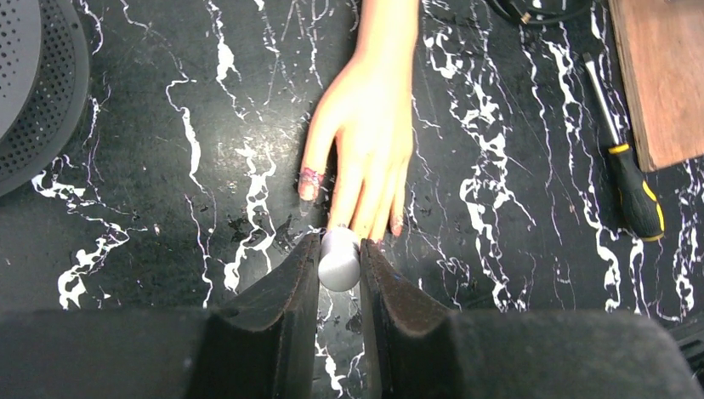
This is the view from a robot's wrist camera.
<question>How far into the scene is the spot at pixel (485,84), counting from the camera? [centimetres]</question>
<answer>The spot at pixel (485,84) is at a depth of 34 centimetres.</answer>
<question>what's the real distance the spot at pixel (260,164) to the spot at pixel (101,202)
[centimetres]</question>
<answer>Between the spot at pixel (260,164) and the spot at pixel (101,202), the distance is 11 centimetres.</answer>
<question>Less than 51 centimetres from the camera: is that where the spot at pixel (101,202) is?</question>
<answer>yes</answer>
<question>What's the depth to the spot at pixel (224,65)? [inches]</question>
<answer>The estimated depth of the spot at pixel (224,65) from the camera is 11 inches.</answer>
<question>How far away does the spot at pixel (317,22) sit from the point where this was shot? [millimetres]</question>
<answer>The range from the camera to the spot at pixel (317,22) is 296 millimetres.</answer>
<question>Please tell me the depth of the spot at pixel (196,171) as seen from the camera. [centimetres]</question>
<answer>The distance from the camera to the spot at pixel (196,171) is 27 centimetres.</answer>
